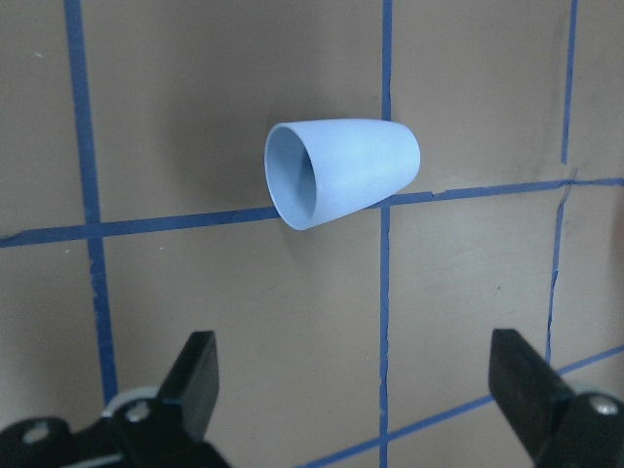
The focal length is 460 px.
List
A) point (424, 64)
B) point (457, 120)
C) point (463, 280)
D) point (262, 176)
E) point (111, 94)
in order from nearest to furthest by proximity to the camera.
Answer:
point (111, 94), point (262, 176), point (424, 64), point (457, 120), point (463, 280)

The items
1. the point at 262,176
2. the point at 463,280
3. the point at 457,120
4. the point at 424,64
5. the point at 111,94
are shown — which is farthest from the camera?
the point at 463,280

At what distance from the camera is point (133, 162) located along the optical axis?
31.8 cm

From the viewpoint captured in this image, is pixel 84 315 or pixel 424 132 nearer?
pixel 84 315

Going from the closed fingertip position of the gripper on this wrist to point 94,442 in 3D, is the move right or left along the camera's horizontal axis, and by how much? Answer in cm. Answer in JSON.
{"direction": "left", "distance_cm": 6.0}

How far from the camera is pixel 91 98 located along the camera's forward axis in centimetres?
30.1

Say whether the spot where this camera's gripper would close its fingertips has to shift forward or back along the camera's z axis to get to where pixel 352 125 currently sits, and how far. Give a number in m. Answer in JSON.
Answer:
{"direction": "forward", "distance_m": 0.168}

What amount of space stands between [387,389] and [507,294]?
176 mm

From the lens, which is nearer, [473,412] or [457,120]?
[457,120]

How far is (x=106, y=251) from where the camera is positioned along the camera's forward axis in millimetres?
319

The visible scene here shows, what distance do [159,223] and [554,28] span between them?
44.4 centimetres

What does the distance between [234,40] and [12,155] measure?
168 mm

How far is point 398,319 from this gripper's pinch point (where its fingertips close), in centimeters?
29.7

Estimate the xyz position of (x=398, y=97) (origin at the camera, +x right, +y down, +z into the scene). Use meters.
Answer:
(0.070, -0.121, 0.406)

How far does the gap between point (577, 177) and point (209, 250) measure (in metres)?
0.435

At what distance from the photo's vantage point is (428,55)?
1.357 feet

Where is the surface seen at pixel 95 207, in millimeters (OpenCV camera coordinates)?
(-154, -17, 312)

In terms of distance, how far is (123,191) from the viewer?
1.045 ft

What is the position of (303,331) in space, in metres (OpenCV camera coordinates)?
(-0.014, 0.087, 0.399)

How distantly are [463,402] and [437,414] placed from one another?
37mm

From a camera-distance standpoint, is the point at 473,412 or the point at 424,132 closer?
the point at 424,132

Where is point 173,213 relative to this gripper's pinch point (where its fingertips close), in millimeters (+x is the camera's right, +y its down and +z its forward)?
(-119, -53, 176)

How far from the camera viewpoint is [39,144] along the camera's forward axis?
11.50 inches

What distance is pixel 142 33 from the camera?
30.9cm

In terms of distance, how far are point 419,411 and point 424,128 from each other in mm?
290

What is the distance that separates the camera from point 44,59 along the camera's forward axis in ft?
0.940

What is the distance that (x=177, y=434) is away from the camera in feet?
0.304
